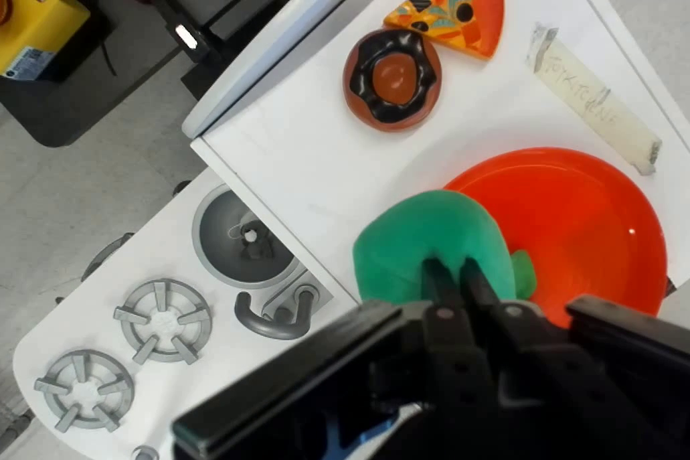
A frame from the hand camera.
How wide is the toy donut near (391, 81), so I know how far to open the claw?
5.8 cm
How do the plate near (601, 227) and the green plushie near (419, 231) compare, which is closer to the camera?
the green plushie
